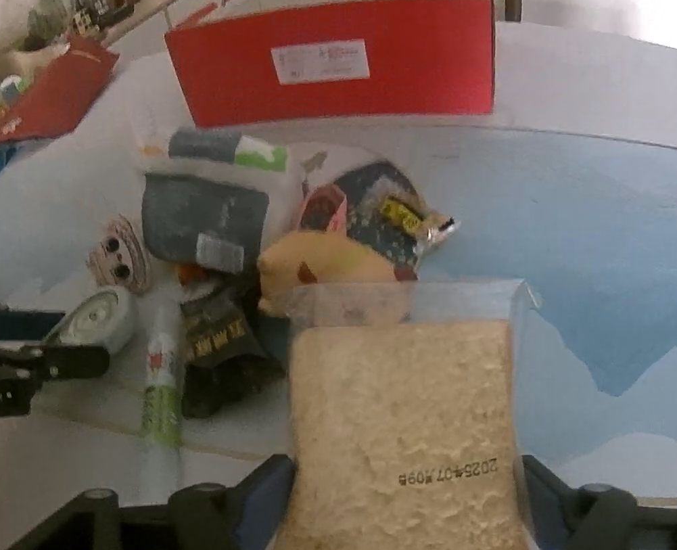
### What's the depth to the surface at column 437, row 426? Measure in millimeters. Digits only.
132

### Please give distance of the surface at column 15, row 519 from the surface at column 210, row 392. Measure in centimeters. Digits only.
14.8

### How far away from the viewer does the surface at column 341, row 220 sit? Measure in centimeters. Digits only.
29.4

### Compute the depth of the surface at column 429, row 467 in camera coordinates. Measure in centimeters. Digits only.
12.5

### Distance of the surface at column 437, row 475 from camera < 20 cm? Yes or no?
Yes.

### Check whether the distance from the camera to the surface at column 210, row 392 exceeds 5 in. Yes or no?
Yes.

